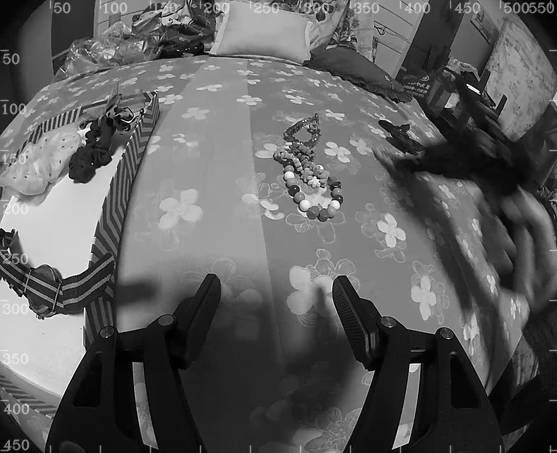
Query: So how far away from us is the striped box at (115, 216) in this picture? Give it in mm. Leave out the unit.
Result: 118
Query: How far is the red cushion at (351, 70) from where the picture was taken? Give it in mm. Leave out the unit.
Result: 564
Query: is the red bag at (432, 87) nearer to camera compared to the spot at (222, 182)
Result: nope
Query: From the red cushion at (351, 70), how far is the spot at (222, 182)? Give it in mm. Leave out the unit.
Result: 708
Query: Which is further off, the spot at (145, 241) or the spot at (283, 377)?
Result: spot at (145, 241)
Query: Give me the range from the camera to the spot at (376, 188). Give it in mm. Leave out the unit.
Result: 227
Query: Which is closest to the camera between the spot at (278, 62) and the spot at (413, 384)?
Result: spot at (413, 384)
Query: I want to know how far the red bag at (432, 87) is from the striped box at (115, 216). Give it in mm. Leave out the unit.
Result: 1395
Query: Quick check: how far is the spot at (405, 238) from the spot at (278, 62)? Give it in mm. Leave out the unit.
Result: 617
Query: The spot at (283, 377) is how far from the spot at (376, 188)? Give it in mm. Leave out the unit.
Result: 213
